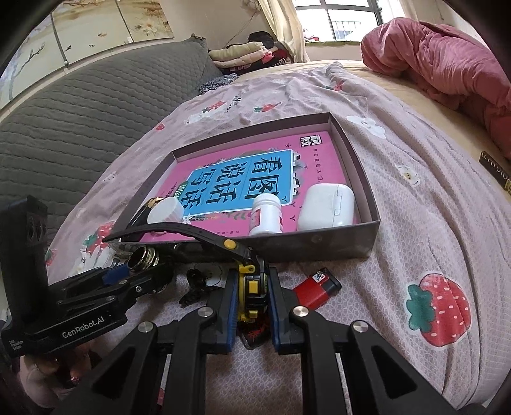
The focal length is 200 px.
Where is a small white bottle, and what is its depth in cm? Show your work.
Location: (266, 217)
Endpoints: (250, 214), (281, 213)
Apparent span = sqrt((281 - 250)^2 + (214 - 213)^2) = 31 px
Physical span ≈ 2.5 cm
Depth = focal length * physical span / apparent span = 200 * 2.5 / 31 = 16.1 cm
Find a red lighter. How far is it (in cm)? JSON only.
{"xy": [316, 288], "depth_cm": 13.0}
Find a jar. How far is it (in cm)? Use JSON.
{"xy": [144, 257], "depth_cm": 15.3}
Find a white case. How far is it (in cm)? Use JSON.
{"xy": [328, 203], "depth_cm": 14.4}
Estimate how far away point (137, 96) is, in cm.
72.2
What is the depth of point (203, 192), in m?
0.25
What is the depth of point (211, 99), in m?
0.72
